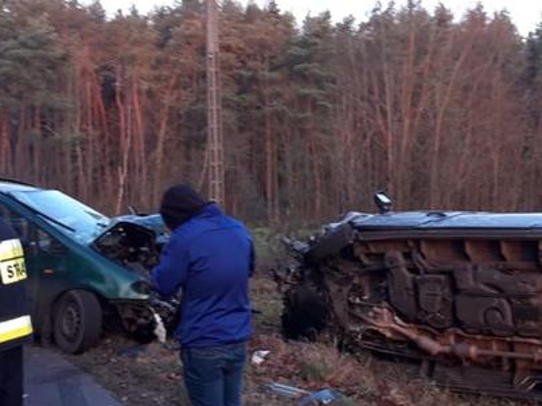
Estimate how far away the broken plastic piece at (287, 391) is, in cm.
760.5
